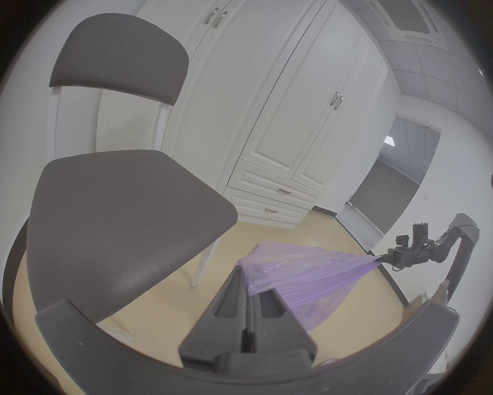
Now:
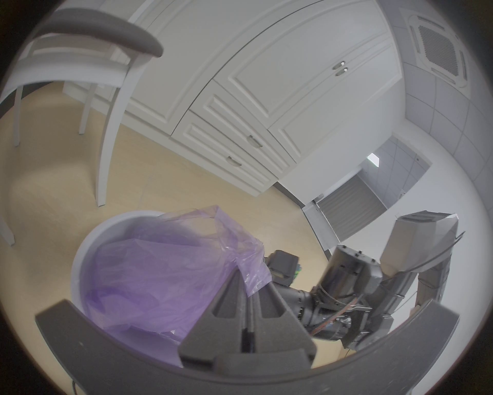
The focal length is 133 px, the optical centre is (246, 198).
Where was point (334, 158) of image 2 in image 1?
[351, 162]
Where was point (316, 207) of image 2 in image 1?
[349, 206]
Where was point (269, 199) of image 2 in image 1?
[305, 223]
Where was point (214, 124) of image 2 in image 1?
[249, 190]
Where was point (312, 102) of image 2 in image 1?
[321, 142]
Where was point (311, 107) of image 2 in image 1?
[321, 146]
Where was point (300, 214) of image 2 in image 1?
[334, 223]
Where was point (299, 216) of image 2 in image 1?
[334, 227]
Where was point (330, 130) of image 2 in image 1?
[342, 155]
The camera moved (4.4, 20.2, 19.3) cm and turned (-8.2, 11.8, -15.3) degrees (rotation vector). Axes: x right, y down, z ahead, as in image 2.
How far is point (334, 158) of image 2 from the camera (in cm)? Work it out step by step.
In image 1: (351, 162)
Lens distortion: too large to triangulate
Depth: about 174.1 cm
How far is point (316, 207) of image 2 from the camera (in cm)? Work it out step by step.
In image 1: (349, 206)
Lens distortion: too large to triangulate
Depth: about 591.2 cm
